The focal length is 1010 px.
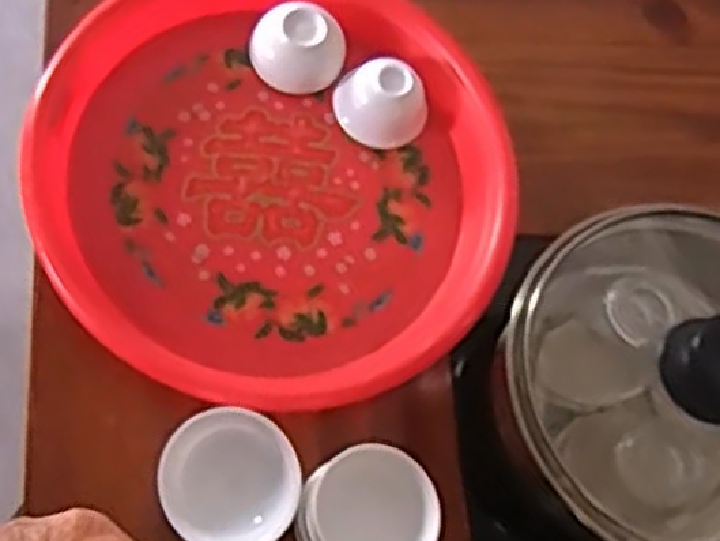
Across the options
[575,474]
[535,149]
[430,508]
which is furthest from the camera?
[535,149]

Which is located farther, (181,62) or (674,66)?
(674,66)

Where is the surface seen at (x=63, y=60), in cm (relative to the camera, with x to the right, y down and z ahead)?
(-16.0, -11.4, 52.9)

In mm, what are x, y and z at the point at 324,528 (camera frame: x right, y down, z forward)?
(-16, 110, 447)

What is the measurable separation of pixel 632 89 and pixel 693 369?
237 millimetres

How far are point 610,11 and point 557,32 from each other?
0.037 m

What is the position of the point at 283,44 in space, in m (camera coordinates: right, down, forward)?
(-0.043, -0.127, 0.565)

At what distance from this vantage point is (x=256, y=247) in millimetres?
540

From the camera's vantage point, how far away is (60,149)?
0.523 meters

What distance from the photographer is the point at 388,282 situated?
1.809 ft

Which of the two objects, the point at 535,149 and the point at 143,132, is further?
the point at 535,149

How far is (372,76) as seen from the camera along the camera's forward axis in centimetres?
56.3

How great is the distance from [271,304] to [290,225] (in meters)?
0.046

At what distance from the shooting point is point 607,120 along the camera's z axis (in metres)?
0.627

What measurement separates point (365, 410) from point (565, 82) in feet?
0.776

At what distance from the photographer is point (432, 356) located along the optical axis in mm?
517

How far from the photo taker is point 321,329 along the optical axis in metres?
0.536

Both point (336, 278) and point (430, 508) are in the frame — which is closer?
point (430, 508)

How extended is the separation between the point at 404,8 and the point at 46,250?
0.242 meters

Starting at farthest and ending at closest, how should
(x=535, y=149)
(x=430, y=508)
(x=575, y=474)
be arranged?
(x=535, y=149) → (x=575, y=474) → (x=430, y=508)

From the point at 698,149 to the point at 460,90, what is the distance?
0.149 metres

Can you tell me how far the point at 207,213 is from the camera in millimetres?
542

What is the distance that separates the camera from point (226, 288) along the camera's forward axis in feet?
1.739
